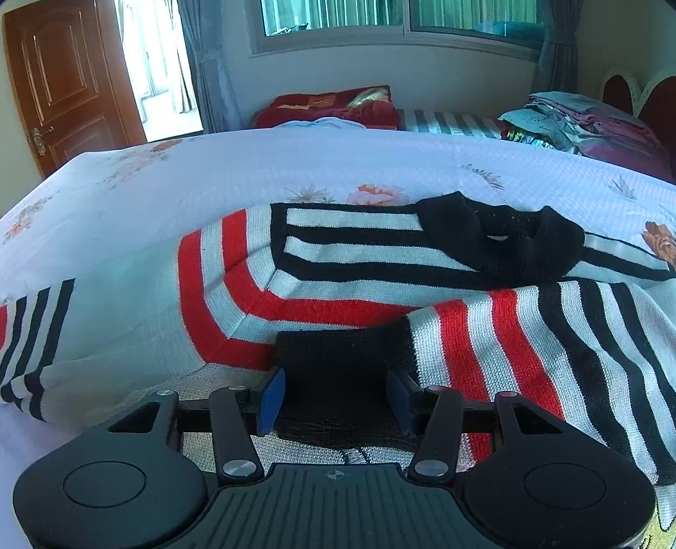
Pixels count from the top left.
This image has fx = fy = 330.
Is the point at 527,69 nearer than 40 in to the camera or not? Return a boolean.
False
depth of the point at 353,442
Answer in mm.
Estimated at 132 mm.
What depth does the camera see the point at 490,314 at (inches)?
I'd estimate 6.7 in.
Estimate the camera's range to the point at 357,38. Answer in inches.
54.0 in or so.
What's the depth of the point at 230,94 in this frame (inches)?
61.8 in.
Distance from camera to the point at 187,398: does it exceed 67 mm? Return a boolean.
True
